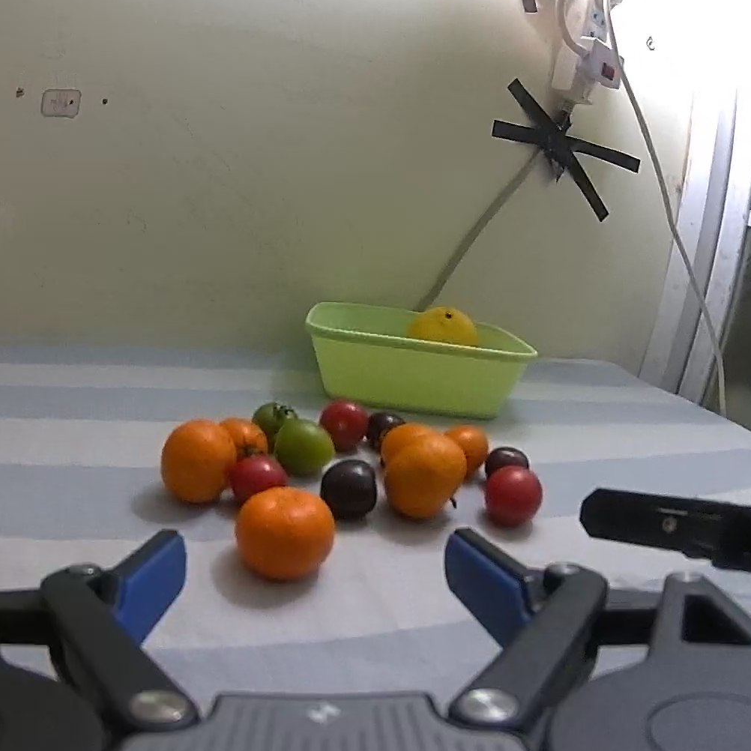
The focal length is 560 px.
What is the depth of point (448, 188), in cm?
52.5
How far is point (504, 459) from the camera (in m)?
0.30
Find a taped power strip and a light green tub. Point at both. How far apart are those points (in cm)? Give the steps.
Taped power strip: pixel (588, 46), depth ≈ 42.6 cm
Light green tub: pixel (416, 375), depth ≈ 38.5 cm
Gap in the image plane ≈ 39.8 cm
Depth gap = 42.6 − 38.5 = 4.1 cm
Distance = √(gap in the image plane² + depth gap²) = √(39.8² + 4.1²) = 40.0 cm
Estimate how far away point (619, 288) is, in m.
0.65
